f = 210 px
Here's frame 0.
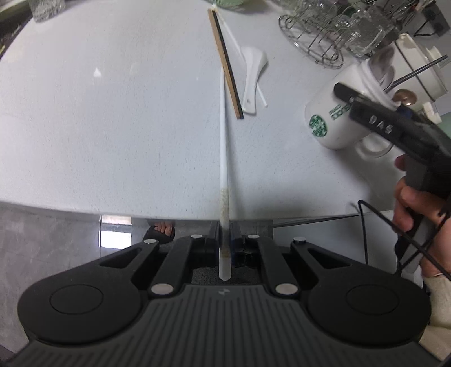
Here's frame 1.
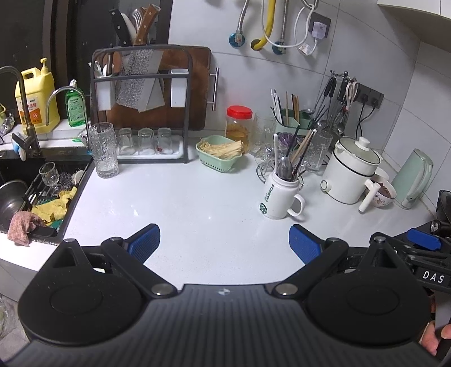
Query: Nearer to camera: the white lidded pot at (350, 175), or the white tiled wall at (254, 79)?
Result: Of the two, the white lidded pot at (350, 175) and the white tiled wall at (254, 79), the one nearest the camera is the white lidded pot.
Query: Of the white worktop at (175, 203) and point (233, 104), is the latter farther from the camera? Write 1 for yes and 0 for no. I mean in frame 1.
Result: 1
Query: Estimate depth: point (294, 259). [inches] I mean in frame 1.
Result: From where the picture was taken, point (294, 259) is about 17.9 in away.
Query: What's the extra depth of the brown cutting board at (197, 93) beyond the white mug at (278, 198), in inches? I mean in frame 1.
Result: Along the depth axis, the brown cutting board at (197, 93) lies beyond the white mug at (278, 198) by 6.2 in.
